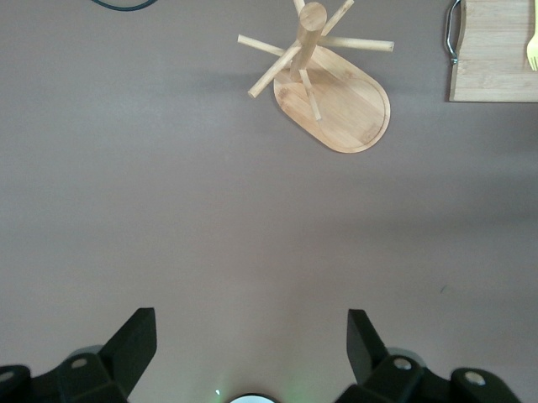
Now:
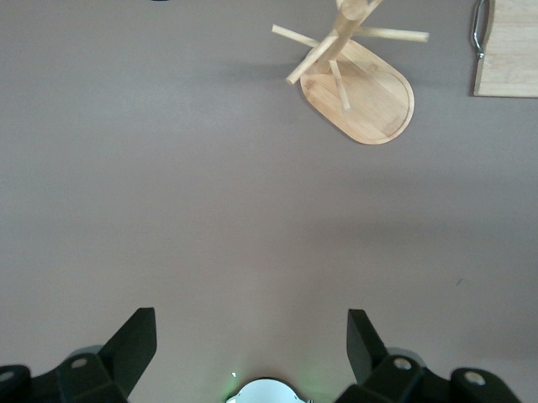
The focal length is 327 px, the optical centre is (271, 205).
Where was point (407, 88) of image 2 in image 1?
[382, 95]
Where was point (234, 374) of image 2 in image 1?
[217, 392]
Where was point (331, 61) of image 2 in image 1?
[301, 70]
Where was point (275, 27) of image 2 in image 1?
[240, 37]
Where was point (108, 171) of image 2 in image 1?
[78, 187]
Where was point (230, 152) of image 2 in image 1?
[205, 164]
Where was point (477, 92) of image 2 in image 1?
[452, 98]
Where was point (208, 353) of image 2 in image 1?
[189, 372]
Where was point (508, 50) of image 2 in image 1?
[481, 56]
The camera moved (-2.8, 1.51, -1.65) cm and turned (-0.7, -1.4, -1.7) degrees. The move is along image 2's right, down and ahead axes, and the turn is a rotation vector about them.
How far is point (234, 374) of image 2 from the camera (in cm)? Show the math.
Match in image 1: (217, 392)
Lens distortion: small
Without the rotation = (217, 392) rotated by (0.7, 1.4, 1.7) degrees = (220, 384)
Shift in x = 220 − 234 = -14 px
Pixels from centre = 220 − 271 = -51 px
Depth = (focal length × move right − pixels from centre × move ahead) / shift = (327 × (-2.8) − (-51) × (-1.65)) / (-14) = (-915.6 − 84.15) / (-14) = -999.75 / (-14) = 71.4 cm
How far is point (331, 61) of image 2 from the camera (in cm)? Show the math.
Match in image 1: (301, 70)
Lens distortion: small
Without the rotation = (301, 70) rotated by (0.7, 1.4, 1.7) degrees = (313, 66)
Shift in x = 313 − 331 = -18 px
Pixels from centre = 313 − 271 = 42 px
Depth = (focal length × move right − pixels from centre × move ahead) / shift = (327 × (-2.8) − 42 × (-1.65)) / (-18) = (-915.6 − (-69.3)) / (-18) = -846.3 / (-18) = 47.0 cm
